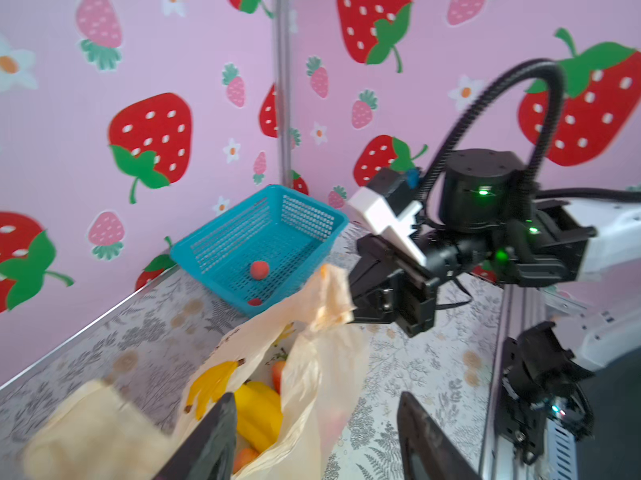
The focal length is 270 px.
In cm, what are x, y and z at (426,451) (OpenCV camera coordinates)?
(2.7, 5.1, 6.6)

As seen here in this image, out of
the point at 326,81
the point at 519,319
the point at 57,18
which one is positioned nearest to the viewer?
the point at 57,18

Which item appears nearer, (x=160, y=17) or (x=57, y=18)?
(x=57, y=18)

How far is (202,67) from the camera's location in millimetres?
598

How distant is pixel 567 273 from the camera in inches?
10.85

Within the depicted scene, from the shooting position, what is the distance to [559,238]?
268 millimetres

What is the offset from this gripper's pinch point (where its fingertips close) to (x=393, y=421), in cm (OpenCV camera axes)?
(12.6, 23.7, 35.6)

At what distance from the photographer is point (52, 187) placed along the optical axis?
0.444m

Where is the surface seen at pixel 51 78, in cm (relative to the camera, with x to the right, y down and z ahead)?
(-39.7, -22.3, 40.4)

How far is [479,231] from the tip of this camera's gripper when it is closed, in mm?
254

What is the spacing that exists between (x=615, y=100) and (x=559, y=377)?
17.68 inches

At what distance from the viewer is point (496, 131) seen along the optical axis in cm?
58.3

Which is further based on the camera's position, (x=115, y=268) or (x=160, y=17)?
(x=115, y=268)

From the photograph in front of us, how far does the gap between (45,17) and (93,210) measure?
27.0 centimetres

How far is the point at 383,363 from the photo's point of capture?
52.2 centimetres

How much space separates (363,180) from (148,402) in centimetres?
70.7

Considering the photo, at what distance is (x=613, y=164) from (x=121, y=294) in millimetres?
1033

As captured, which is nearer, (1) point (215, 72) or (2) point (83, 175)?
(2) point (83, 175)

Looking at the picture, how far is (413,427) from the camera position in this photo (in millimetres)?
75

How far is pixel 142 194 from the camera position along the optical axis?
574 millimetres

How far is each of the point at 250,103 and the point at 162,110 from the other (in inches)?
9.96

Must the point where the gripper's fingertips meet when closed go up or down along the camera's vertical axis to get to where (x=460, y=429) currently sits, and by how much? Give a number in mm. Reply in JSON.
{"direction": "down", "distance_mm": 247}

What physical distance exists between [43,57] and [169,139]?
0.686 ft

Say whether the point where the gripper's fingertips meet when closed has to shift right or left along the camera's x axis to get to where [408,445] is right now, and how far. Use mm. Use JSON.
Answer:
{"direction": "right", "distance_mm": 28}

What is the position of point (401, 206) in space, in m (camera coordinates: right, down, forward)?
(0.069, -0.026, 0.232)

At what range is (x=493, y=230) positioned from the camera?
11.12 inches

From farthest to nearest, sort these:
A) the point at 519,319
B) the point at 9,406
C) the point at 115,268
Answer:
1. the point at 519,319
2. the point at 115,268
3. the point at 9,406
